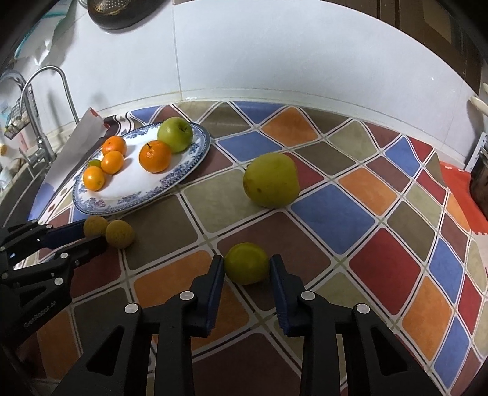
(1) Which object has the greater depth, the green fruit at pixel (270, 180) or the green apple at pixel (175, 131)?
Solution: The green apple.
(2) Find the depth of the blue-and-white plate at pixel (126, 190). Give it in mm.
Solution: 191 mm.
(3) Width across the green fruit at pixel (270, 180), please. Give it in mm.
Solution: 46 mm.
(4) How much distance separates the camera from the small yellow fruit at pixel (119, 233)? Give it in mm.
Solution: 131 mm.
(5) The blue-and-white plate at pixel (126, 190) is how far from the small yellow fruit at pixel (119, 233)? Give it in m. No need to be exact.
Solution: 0.08 m.
